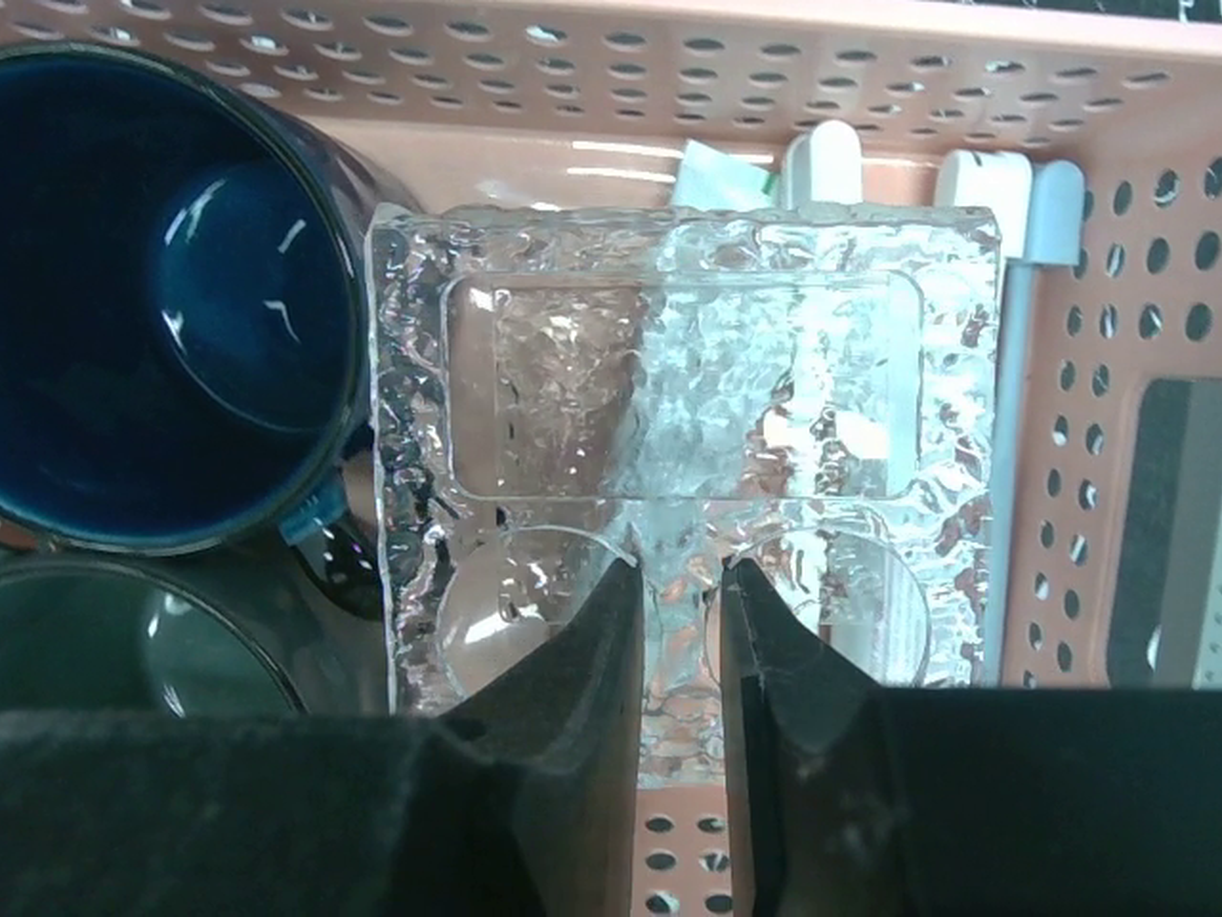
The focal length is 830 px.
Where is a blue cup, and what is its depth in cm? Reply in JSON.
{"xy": [130, 214], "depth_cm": 18.8}
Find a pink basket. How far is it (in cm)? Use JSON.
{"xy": [524, 104], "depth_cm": 20.0}
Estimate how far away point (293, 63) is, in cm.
17.7
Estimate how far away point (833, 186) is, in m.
0.201
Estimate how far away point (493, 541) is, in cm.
13.6
